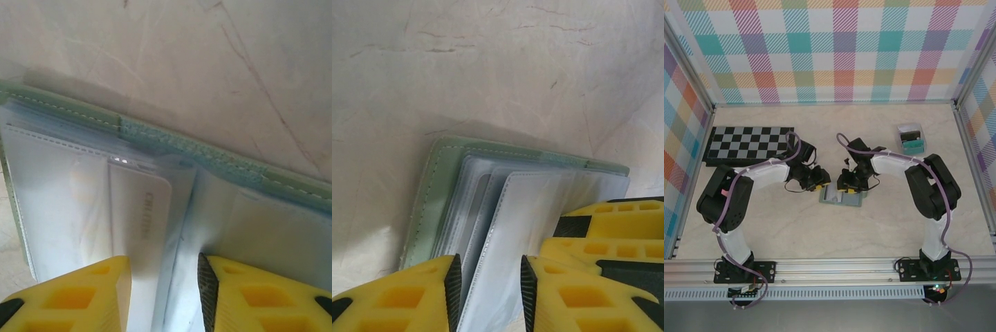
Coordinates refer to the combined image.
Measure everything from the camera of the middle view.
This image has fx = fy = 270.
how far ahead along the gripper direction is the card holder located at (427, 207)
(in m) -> 0.018 m
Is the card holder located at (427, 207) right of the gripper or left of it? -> Left
